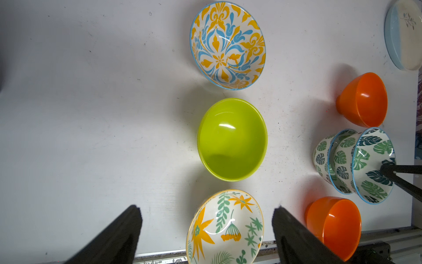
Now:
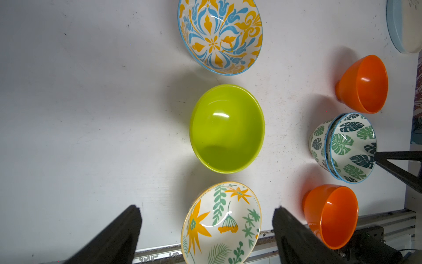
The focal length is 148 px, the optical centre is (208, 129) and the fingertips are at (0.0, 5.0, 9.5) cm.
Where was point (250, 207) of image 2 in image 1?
[253, 216]
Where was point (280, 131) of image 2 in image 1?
[282, 142]
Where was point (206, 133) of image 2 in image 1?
[212, 142]
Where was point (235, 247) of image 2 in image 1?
[238, 255]
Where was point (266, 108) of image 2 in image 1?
[268, 120]
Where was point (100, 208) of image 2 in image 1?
[109, 210]
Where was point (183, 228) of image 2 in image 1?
[188, 233]
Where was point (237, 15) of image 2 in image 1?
[242, 36]
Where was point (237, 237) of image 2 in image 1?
[239, 245]
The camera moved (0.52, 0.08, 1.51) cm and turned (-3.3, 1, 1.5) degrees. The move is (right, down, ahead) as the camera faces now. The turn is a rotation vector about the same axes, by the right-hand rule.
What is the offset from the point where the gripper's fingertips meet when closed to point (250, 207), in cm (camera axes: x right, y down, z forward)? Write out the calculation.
Same point in image 1: (253, 216)
Lens distortion: small
Corrected for the turn = (253, 216) rotated by (3.3, -1, -1.5) degrees = (251, 203)
Disparity in y = 203 - 207 = -4 px, too small to triangulate
Depth by eye ≈ 23.2 cm
Right of the camera ≈ 6.5 cm
Down from the camera ≈ 11.5 cm
Offset = (right, down, depth) - fingertips = (6.5, 11.5, 23.2) - (0.0, 5.0, 9.5) = (6.5, 6.5, 13.7) cm
Between the fingers? no
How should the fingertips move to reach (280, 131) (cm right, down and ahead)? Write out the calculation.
Same point in image 1: (282, 142)
Lens distortion: small
Corrected for the turn = (282, 142) rotated by (3.3, -1, -1.5) degrees = (279, 131)
Disparity in x = 279 - 280 = -1 px, too small to triangulate
Depth by eye ≈ 29.8 cm
Right of the camera = (x - centre x) × depth / focal length = (280 - 208) × 29.8 / 148 = 14.5 cm
Down from the camera = (y - centre y) × depth / focal length = (131 - 129) × 29.8 / 148 = 0.4 cm
Offset = (right, down, depth) - fingertips = (14.5, 0.4, 29.8) - (0.0, 5.0, 9.5) = (14.5, -4.6, 20.3) cm
Between the fingers? no
